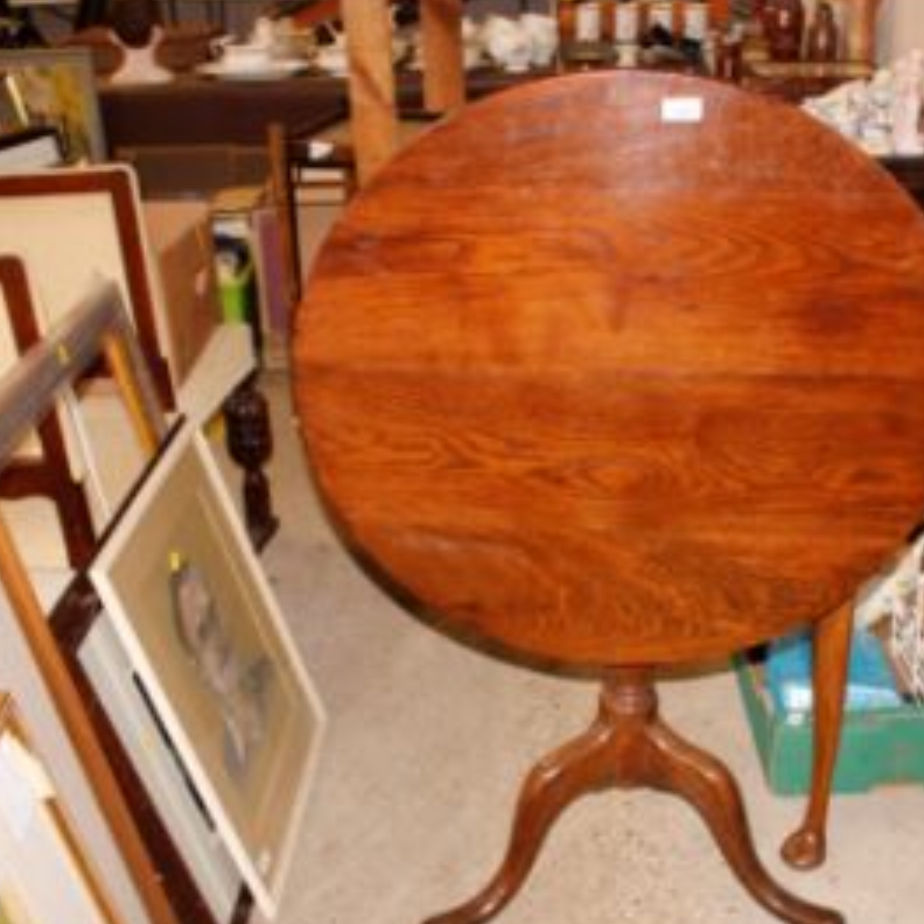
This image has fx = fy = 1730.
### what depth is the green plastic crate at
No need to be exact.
244 cm.

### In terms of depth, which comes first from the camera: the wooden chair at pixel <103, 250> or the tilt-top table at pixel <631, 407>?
The tilt-top table.

